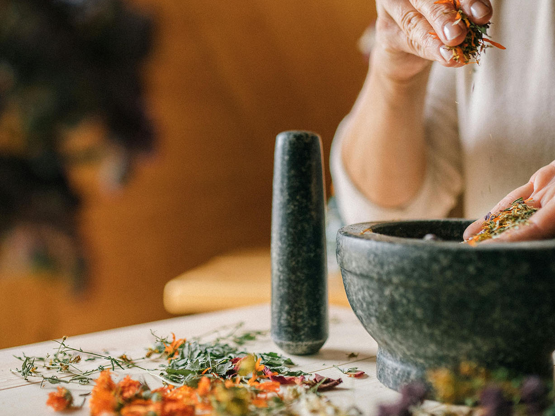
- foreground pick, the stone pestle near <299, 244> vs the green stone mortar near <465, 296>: the green stone mortar
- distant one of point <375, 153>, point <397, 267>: point <375, 153>
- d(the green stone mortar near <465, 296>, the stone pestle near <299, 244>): 0.155 m
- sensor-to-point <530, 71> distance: 0.643 m
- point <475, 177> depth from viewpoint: 0.679 m
